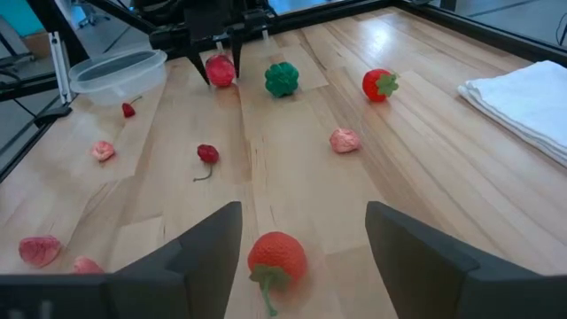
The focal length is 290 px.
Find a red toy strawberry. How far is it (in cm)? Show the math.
Location: (378, 81)
Endpoints: (362, 85), (398, 85)
Apparent size = 398 - 362 = 36 px
True size: about 4.2 cm
Distance from the camera = focal length * true size / apparent size = 290 * 4.2 / 36 = 33.8 cm
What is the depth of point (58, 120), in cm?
51.0
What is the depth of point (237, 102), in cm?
43.2
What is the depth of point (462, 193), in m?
0.234
